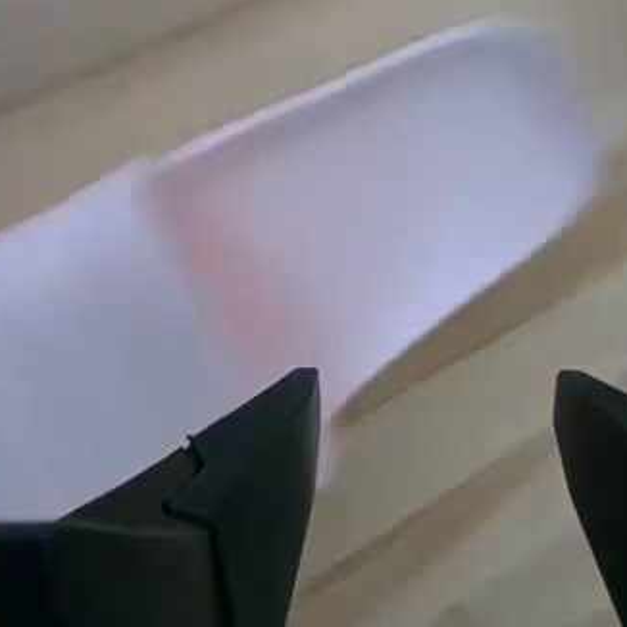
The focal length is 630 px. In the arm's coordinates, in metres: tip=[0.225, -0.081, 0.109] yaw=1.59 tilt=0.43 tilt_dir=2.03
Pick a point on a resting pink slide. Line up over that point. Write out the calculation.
Resting pink slide: pixel (272, 250)
Going straight down, the gripper lands at: (308, 306)
Offset right in the image ≈ -0.010 m
Offset up in the image ≈ 0.017 m
Image right, in the arm's axes = (cos(yaw), sin(yaw)) = (cos(1.59), sin(1.59)) = (-0.019, 1.000)
Image up, in the arm's axes = (-sin(yaw), cos(yaw)) = (-1.000, -0.019)
Move = offset right × image right + offset up × image up = -0.010 × (-0.019, 1.000) + 0.017 × (-1.000, -0.019) = (-0.017, -0.010) m
New position = tip + move = (0.225, -0.081) + (-0.017, -0.010) = (0.208, -0.091) m
Distance to move = √((-0.017)² + (-0.010)²) = 0.01972 m
Lined up before the move (within 0.02 m)? 0.01972 < 0.02, so yes
